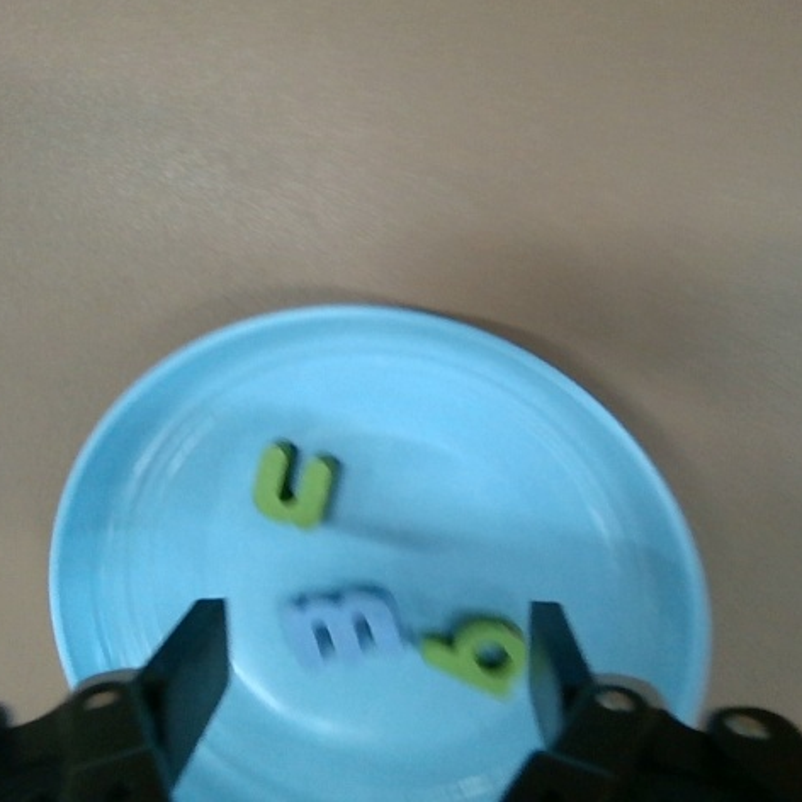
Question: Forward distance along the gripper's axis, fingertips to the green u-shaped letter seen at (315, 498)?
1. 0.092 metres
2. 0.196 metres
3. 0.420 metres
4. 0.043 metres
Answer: 4. 0.043 metres

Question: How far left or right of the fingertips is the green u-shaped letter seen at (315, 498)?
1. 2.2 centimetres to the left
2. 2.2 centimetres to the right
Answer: 1. 2.2 centimetres to the left

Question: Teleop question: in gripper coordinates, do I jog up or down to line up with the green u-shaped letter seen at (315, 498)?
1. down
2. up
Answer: 2. up

